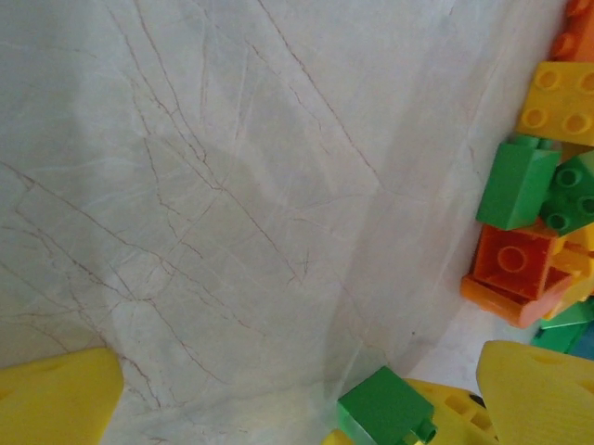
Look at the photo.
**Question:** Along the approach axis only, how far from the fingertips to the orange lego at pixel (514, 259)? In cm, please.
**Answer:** 8.5 cm.

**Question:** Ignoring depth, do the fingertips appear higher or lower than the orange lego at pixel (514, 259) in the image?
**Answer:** Lower.

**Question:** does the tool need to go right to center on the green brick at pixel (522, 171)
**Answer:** Yes.

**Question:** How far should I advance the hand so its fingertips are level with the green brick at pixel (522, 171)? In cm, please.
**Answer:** 8.5 cm.

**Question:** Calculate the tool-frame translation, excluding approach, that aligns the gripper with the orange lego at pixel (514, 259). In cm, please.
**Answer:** Right by 11.0 cm, then down by 2.2 cm.

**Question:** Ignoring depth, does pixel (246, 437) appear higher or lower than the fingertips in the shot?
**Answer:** Lower.

